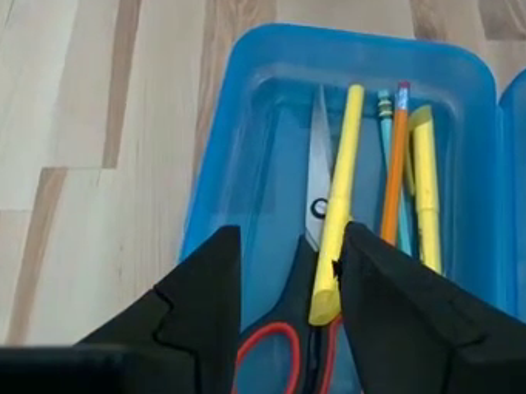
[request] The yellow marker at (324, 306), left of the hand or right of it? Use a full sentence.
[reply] To bring the tool in line with the yellow marker at (324, 306), nudge it right.
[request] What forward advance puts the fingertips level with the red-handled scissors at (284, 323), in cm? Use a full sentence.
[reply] The gripper's remaining advance to be level with the red-handled scissors at (284, 323) is 9.4 cm.
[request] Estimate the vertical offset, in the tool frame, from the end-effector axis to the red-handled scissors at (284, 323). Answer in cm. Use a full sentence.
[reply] The gripper's vertical error to the red-handled scissors at (284, 323), expressed in its own frame, is 9.5 cm down.
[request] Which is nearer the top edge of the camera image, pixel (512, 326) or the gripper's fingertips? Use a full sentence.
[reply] The gripper's fingertips are closer to the top edge than pixel (512, 326).
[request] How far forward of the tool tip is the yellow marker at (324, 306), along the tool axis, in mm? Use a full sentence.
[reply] Counting only the direction the gripper points, the yellow marker at (324, 306) is ahead of the jaw tips by 93 mm.
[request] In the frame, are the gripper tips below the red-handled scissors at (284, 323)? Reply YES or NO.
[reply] NO.
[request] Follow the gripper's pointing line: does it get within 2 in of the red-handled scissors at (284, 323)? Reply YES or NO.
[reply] NO
